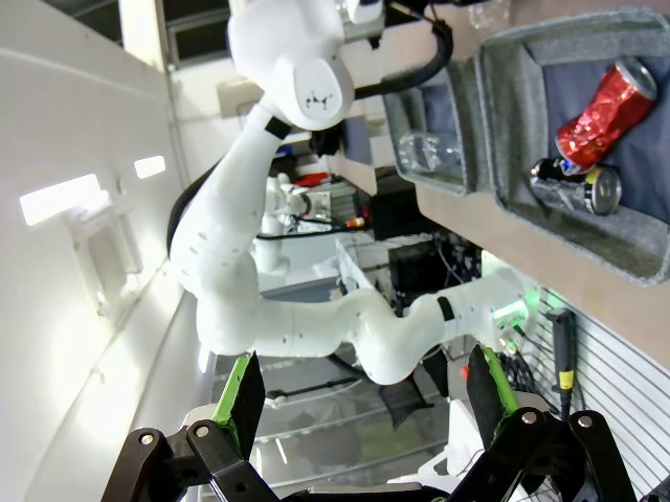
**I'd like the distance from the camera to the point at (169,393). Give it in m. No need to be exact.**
3.1 meters

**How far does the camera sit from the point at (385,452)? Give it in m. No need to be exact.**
3.4 meters

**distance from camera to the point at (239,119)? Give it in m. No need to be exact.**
5.5 meters

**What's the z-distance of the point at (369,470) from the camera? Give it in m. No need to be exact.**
3.2 meters

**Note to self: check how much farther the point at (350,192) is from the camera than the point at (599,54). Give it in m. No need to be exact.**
1.9 meters

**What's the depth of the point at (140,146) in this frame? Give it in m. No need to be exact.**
3.8 meters

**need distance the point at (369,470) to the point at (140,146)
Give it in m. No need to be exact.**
4.1 meters

